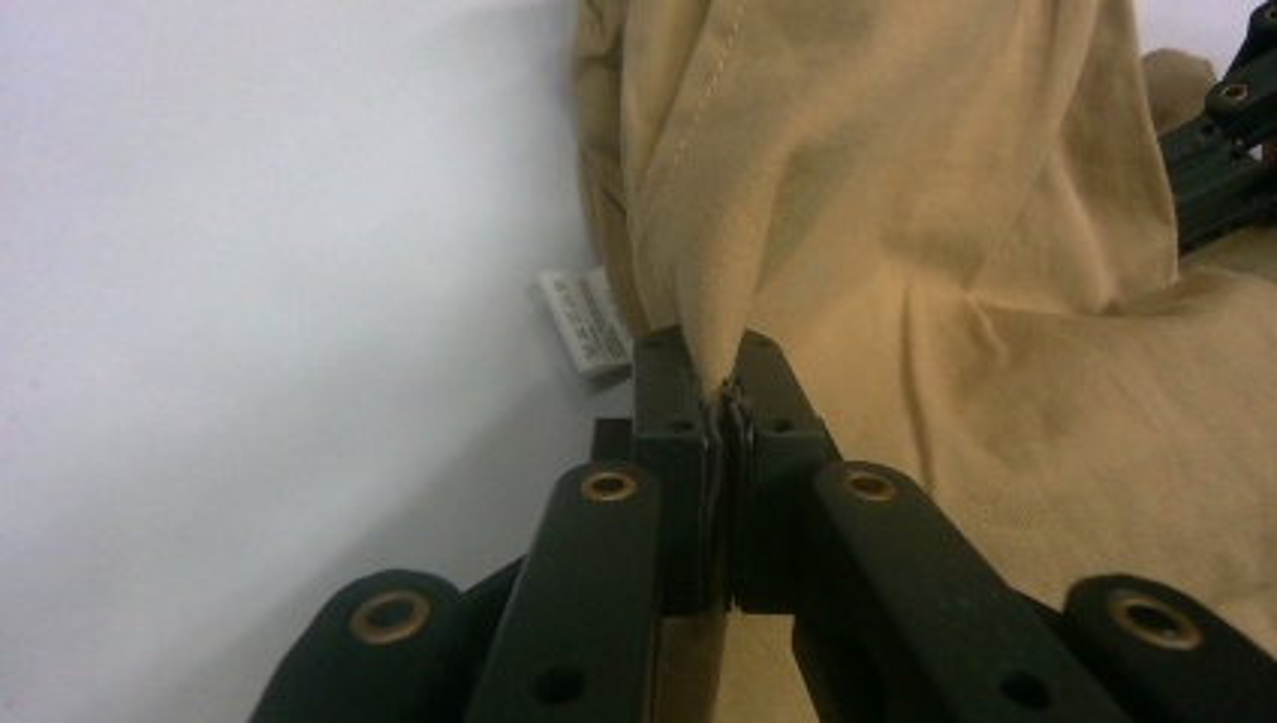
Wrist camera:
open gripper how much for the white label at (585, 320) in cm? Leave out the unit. 1.5
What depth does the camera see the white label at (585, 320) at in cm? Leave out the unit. 15.1
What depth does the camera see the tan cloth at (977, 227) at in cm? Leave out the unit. 18.3
